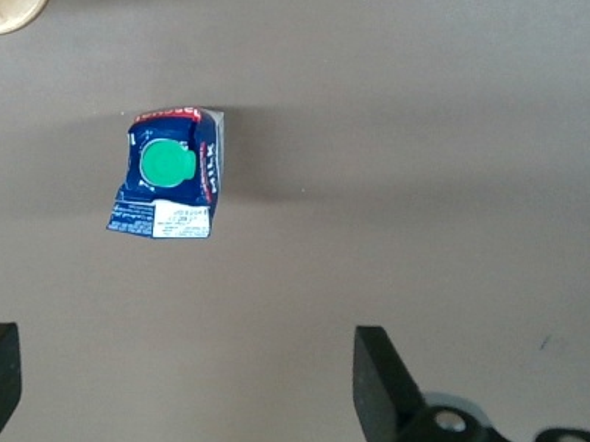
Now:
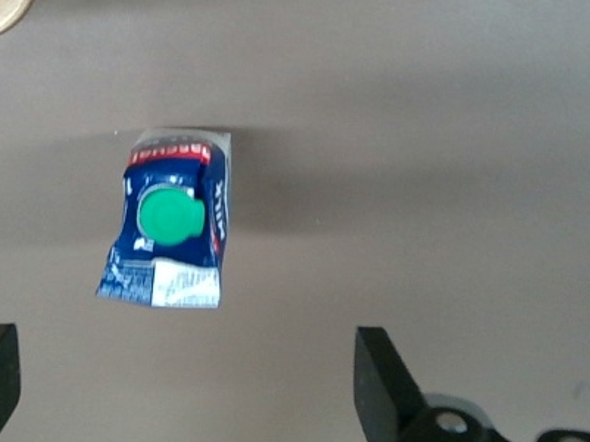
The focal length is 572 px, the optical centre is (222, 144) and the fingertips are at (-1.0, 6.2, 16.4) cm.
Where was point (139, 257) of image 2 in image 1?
[141, 198]
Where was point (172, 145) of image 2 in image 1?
[169, 109]
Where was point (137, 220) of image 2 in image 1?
[140, 167]
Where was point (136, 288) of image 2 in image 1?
[140, 222]
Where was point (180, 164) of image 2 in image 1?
[175, 122]
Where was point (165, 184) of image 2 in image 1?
[163, 138]
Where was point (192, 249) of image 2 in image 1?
[186, 191]
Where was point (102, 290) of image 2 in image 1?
[111, 225]
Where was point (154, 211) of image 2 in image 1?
[154, 159]
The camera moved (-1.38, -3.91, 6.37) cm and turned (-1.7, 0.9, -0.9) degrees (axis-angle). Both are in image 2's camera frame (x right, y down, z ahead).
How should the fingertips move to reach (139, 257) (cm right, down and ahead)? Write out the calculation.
In image 1: (141, 198)
Lens distortion: small
Corrected for the turn = (141, 198) rotated by (1.7, -0.9, 0.9) degrees = (131, 180)
Disparity in y = 180 - 257 = -77 px
Pixels from centre = 180 - 144 = 36 px
Depth = (focal length * move down - pixels from centre * move ahead) / disparity = (572 * (-3.91) - 36 * 6.37) / (-77) = (-2236.52 - 229.32) / (-77) = -2465.84 / (-77) = 32.0 cm
Right of the camera = (x - centre x) * depth / focal length = (139 - 222) * 32.0 / 572 = -4.6 cm
Down from the camera = (y - centre y) * depth / focal length = (257 - 144) * 32.0 / 572 = 6.3 cm
Offset = (right, down, depth) - fingertips = (-4.6, 6.3, 32.0) - (-1.0, 6.2, 16.4) = (-3.6, 0.1, 15.6) cm
Would the fingertips close on that exact spot? no
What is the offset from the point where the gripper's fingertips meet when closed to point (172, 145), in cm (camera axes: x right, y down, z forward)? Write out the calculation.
In image 1: (169, 109)
Lens distortion: small
Corrected for the turn = (169, 109) rotated by (1.7, -0.9, 0.9) degrees = (160, 91)
Disparity in y = 91 - 145 = -54 px
Pixels from centre = 91 - 144 = -53 px
Depth = (focal length * move down - pixels from centre * move ahead) / disparity = (572 * (-3.91) - (-53) * 6.37) / (-54) = (-2236.52 - (-337.61)) / (-54) = -1898.91 / (-54) = 35.2 cm
Right of the camera = (x - centre x) * depth / focal length = (172 - 222) * 35.2 / 572 = -3.1 cm
Down from the camera = (y - centre y) * depth / focal length = (145 - 144) * 35.2 / 572 = 0.1 cm
Offset = (right, down, depth) - fingertips = (-3.1, 0.1, 35.2) - (-1.0, 6.2, 16.4) = (-2.1, -6.1, 18.8) cm
Would the fingertips close on that exact spot? no
